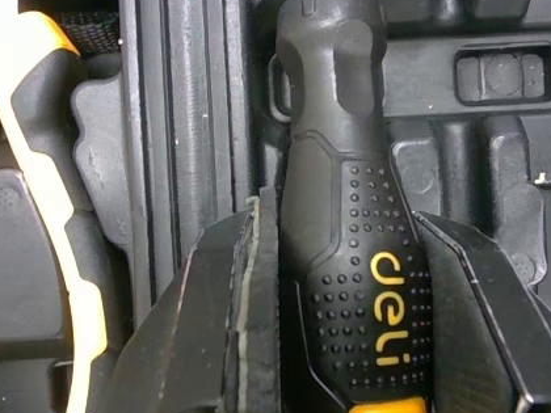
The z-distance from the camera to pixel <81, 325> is 4.2in.
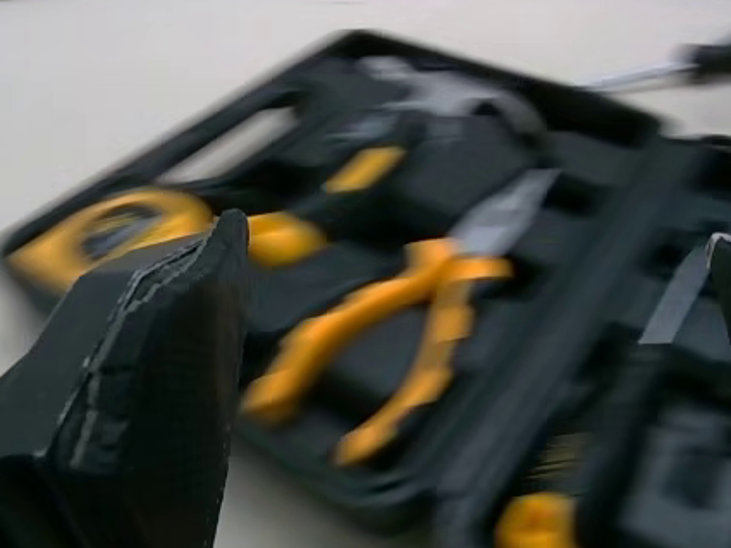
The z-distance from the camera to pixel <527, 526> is 6.9in.
